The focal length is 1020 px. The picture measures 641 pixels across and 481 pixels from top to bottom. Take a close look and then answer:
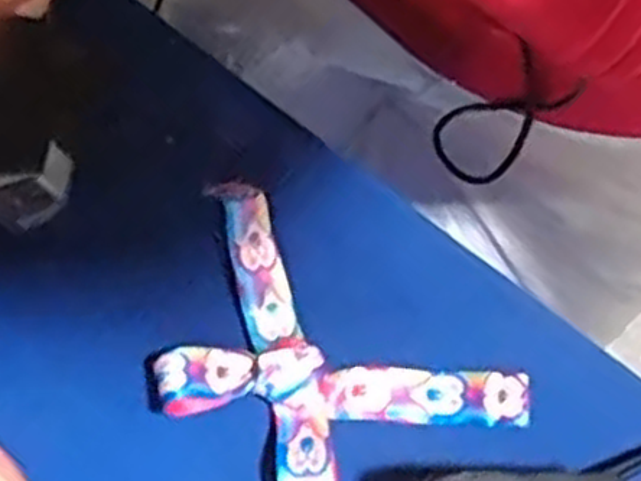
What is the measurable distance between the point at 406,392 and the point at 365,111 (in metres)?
0.256

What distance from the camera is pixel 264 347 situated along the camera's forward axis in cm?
37.7

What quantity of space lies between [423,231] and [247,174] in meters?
0.073

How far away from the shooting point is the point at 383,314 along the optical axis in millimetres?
387

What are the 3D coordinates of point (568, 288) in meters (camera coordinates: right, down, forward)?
(0.129, 0.025, 0.537)

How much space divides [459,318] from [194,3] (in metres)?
0.288

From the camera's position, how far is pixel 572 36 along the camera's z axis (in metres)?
0.340

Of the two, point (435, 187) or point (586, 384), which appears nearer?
point (586, 384)

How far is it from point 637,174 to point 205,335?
0.854 feet

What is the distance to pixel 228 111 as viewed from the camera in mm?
389

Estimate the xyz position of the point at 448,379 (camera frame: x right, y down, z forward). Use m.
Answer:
(0.047, 0.051, 0.376)

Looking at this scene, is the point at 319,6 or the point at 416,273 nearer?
the point at 416,273

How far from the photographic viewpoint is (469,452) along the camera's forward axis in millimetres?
371

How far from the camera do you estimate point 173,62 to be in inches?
15.03

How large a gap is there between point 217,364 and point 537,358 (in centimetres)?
12.1

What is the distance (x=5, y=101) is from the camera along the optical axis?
1.107ft

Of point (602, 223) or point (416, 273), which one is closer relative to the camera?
point (416, 273)

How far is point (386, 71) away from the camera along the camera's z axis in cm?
54.3

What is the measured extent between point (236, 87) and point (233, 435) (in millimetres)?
132

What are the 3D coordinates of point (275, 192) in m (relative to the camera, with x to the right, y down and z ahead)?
(-0.018, -0.018, 0.392)

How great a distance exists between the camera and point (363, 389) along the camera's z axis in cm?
37.4
